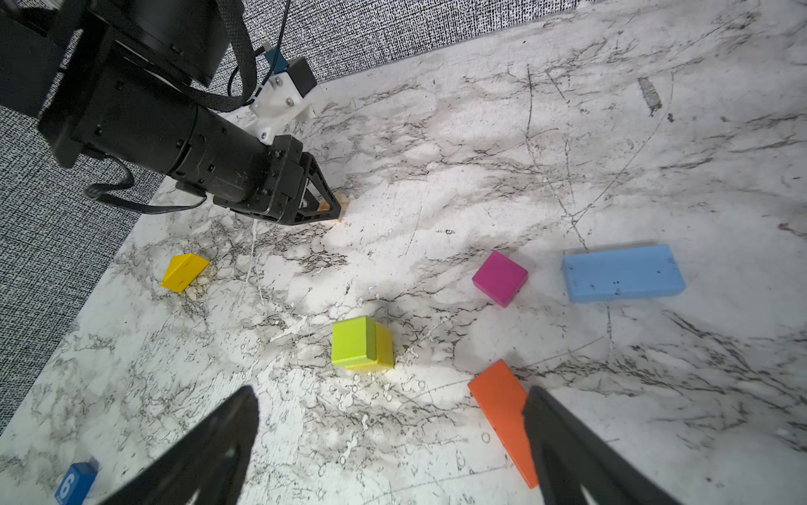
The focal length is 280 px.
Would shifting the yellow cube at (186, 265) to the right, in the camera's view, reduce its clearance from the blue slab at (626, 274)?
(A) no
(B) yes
B

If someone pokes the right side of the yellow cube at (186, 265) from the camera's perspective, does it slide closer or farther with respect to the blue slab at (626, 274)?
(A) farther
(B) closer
A

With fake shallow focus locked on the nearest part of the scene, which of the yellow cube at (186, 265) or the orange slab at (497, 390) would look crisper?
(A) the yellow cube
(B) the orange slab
B

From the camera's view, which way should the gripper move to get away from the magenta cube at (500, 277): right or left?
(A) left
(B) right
A

